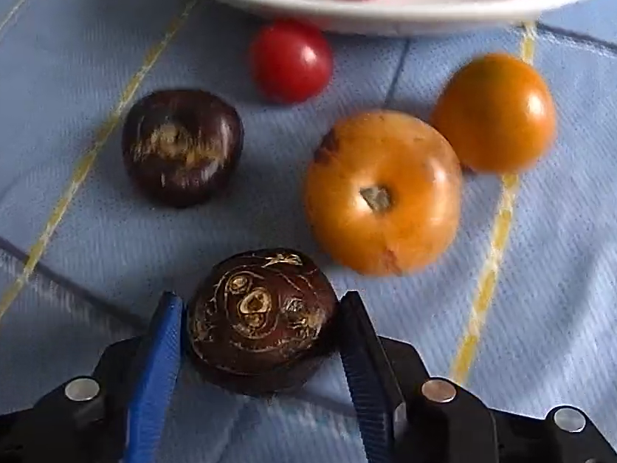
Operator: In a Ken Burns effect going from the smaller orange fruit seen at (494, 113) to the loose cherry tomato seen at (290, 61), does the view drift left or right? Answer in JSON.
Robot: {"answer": "left"}
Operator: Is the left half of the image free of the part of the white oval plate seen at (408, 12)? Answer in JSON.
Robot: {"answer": "yes"}
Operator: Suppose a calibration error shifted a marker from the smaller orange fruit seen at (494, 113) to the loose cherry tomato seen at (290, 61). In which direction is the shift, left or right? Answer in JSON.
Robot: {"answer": "left"}
